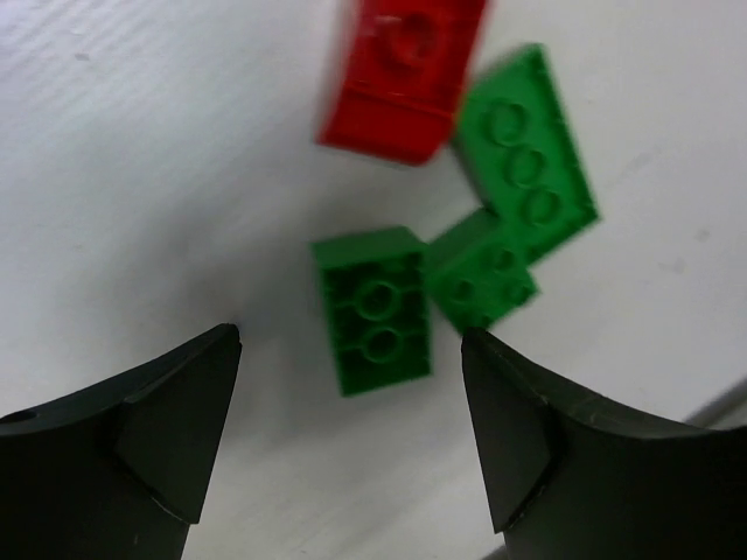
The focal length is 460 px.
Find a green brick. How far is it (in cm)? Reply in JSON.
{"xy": [371, 274], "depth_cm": 13.4}
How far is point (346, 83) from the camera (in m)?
0.110
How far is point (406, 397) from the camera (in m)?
0.184
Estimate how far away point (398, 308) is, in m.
0.142
